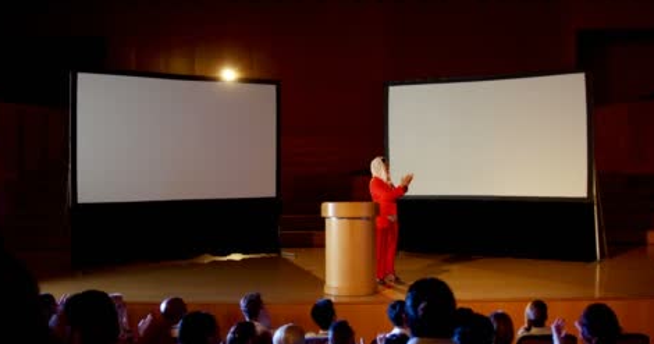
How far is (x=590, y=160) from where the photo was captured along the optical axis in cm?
811

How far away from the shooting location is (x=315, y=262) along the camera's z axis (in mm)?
8639

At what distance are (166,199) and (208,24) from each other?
4.79 m

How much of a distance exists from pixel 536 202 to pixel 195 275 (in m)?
4.03

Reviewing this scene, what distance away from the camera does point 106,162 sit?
318 inches

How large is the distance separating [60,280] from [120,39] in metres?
5.69

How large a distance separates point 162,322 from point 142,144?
7166mm

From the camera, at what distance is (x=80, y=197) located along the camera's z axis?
7.91 m

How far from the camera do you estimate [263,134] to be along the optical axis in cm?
918

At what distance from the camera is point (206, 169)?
28.9 ft

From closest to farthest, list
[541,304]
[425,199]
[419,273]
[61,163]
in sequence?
[541,304] → [419,273] → [425,199] → [61,163]

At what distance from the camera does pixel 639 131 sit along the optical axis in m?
11.6

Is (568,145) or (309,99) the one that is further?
(309,99)

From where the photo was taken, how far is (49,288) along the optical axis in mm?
6939

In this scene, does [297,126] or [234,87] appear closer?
[234,87]

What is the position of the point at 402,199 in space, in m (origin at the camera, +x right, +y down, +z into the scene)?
(1.00, 0.37, 9.62)

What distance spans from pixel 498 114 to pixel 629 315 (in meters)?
3.51

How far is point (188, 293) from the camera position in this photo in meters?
6.41

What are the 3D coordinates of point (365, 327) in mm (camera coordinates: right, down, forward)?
(303, 1234, 5781)

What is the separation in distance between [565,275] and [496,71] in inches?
221

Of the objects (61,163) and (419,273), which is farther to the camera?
(61,163)

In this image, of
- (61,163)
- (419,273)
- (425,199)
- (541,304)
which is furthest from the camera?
(61,163)

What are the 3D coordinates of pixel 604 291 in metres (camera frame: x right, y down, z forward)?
(2.35, 1.01, 6.15)
